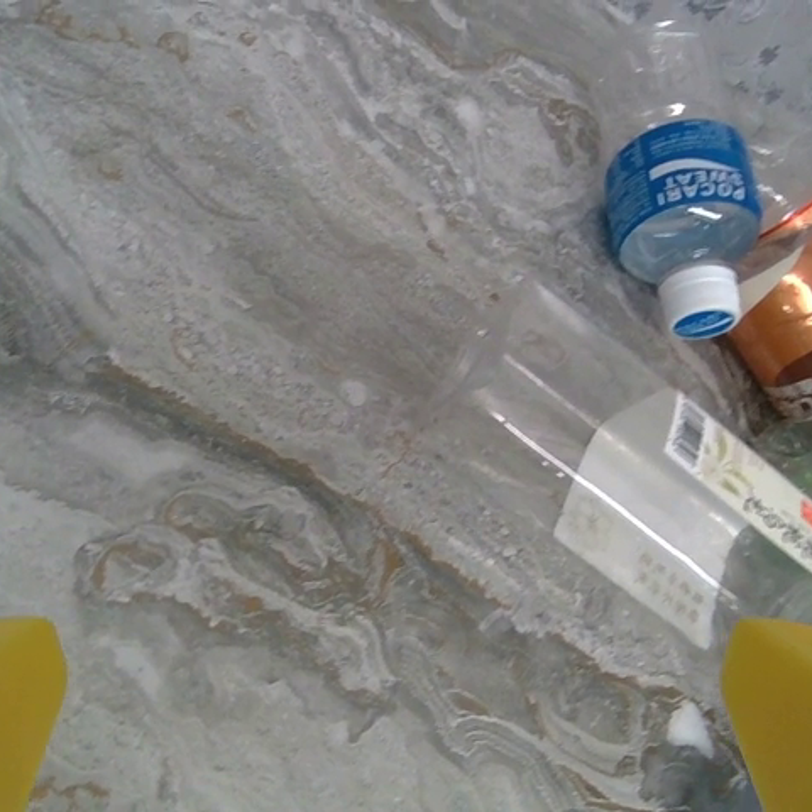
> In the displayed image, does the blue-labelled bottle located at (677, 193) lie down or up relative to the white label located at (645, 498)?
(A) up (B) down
A
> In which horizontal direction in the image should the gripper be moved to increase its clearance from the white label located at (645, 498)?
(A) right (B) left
B
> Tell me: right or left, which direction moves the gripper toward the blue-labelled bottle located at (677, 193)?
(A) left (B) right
B
